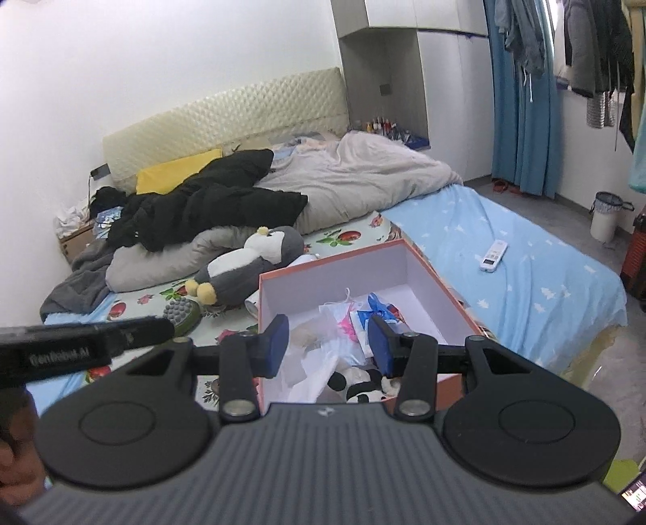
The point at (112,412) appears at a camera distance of 0.05m.
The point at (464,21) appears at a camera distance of 1.53m.
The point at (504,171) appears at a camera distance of 2.18m.
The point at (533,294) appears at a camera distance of 0.53m.
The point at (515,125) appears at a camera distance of 1.89m.
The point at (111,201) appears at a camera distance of 1.65m.
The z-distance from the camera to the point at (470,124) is 1.98m.
